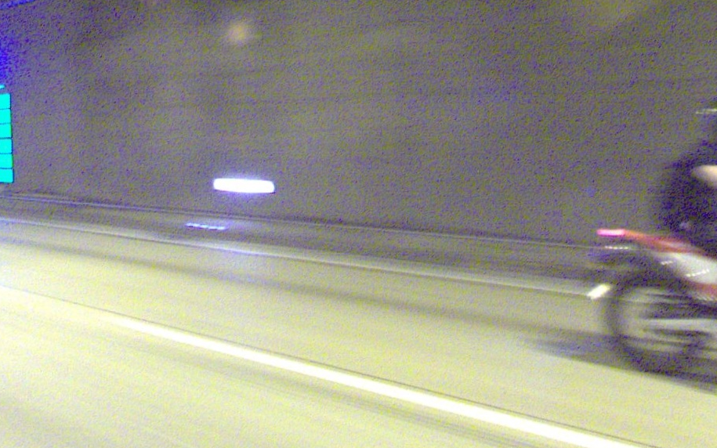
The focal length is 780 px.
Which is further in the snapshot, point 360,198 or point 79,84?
point 79,84

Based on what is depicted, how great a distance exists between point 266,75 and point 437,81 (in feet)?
11.1

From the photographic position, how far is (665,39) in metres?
8.49

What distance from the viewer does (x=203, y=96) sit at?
45.3ft

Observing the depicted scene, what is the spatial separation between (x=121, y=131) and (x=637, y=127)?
10447 millimetres

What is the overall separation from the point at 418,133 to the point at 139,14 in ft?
23.1

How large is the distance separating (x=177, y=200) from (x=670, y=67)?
926 cm

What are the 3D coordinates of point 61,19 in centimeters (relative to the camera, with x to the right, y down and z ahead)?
(-653, -436, 1677)

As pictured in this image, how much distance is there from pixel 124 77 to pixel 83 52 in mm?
1619

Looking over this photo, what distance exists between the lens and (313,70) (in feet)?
39.1

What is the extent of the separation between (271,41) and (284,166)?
201 centimetres

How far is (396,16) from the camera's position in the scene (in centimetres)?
1080

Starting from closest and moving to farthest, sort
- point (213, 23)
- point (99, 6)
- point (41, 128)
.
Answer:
point (213, 23)
point (99, 6)
point (41, 128)

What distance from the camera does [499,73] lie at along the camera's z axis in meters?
9.79

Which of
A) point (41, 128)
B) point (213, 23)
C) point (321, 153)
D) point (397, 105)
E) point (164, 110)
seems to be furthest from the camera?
point (41, 128)

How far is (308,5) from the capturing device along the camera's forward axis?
39.0ft

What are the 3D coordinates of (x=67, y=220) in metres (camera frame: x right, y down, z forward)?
(-5.64, -0.09, 15.21)

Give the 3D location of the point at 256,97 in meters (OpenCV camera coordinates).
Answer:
(-1.69, -2.05, 12.86)

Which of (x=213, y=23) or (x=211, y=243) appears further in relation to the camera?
(x=213, y=23)

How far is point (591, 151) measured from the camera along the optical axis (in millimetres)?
9187

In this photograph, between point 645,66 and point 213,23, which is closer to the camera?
point 645,66

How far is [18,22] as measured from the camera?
18069mm

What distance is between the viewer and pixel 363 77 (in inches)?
445
